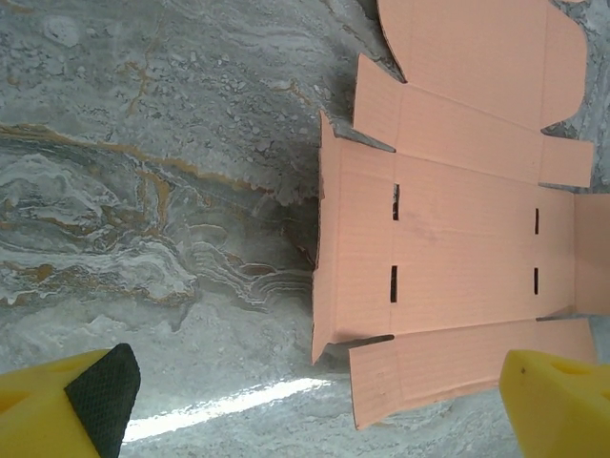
Between point (x=579, y=235) and point (x=110, y=156), the one lying at greater depth is point (x=579, y=235).
The camera is separated from point (x=73, y=419) by 7.2 centimeters.
The nearer to the camera, of point (x=526, y=244) and point (x=224, y=433), is point (x=224, y=433).
